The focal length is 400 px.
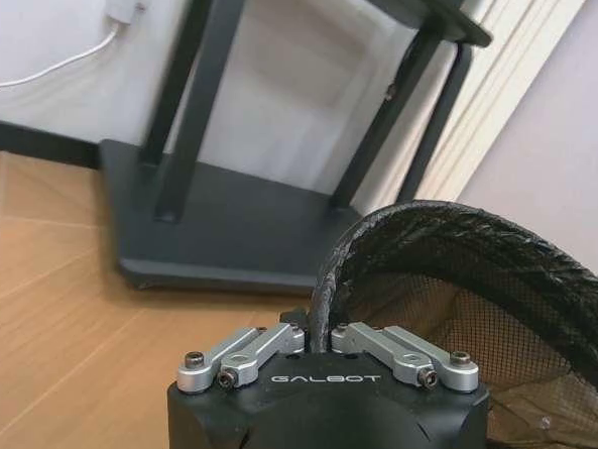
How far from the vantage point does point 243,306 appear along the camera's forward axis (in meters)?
0.706

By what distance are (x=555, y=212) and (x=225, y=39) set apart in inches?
40.22

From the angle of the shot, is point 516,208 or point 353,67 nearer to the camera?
point 353,67

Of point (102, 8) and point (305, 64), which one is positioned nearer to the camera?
point (102, 8)

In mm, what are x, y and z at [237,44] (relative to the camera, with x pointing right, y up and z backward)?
(-135, 394, -871)

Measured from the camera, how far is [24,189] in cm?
70.8

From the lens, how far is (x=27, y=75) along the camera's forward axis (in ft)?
2.393

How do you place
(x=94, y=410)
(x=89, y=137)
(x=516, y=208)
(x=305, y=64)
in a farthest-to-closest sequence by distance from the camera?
(x=516, y=208) → (x=305, y=64) → (x=89, y=137) → (x=94, y=410)

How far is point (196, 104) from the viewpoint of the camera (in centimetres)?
61.0

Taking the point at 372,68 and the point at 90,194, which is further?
the point at 372,68

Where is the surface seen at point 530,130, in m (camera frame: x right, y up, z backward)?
(0.696, 0.282, -1.199)

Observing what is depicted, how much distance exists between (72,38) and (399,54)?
79.3 centimetres

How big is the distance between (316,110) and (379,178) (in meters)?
0.257

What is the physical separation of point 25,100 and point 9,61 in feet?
0.235

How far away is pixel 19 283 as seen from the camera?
0.528m

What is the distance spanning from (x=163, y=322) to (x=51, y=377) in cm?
16.9

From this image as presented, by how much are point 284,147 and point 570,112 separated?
810mm

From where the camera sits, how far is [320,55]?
0.984m

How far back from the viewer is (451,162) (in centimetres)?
120.9

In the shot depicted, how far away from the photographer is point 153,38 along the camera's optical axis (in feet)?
2.599

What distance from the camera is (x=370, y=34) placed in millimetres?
1018

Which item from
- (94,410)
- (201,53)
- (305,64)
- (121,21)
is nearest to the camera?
(94,410)

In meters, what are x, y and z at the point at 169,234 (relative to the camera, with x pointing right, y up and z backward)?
(-0.206, -0.016, -0.632)
